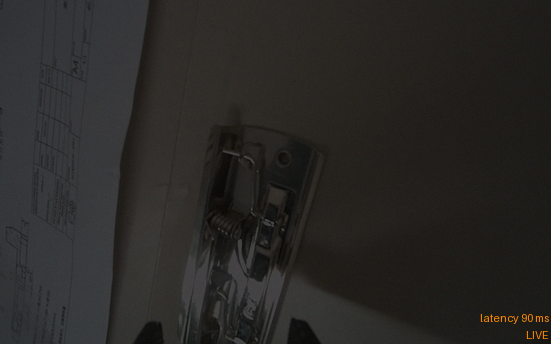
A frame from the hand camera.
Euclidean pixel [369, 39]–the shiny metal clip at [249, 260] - 8 cm
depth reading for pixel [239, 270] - 12 cm
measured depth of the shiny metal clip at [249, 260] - 12 cm
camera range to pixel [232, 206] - 12 cm
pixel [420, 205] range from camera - 11 cm
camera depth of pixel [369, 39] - 10 cm
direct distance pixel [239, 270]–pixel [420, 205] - 6 cm
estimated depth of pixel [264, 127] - 11 cm
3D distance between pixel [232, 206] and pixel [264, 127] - 3 cm
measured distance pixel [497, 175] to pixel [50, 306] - 21 cm
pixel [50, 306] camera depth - 17 cm
